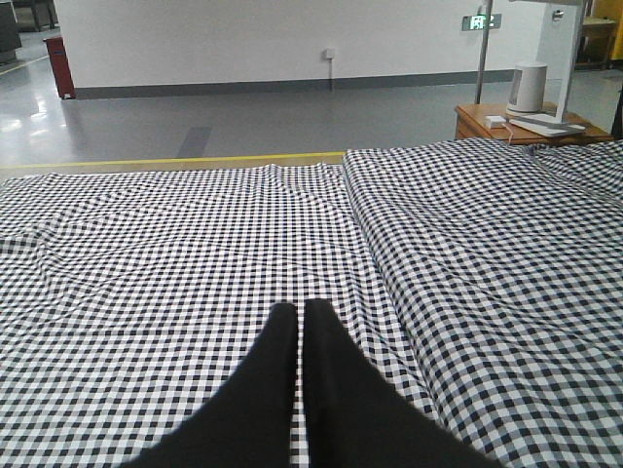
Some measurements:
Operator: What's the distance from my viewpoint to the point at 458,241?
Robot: 90cm
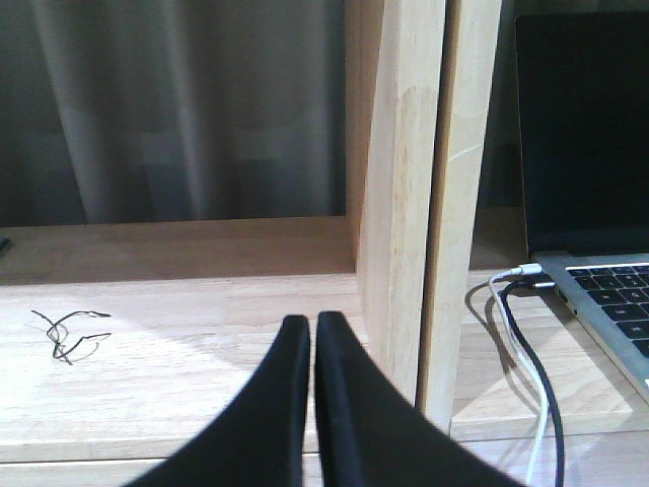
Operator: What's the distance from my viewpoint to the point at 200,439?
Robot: 7cm
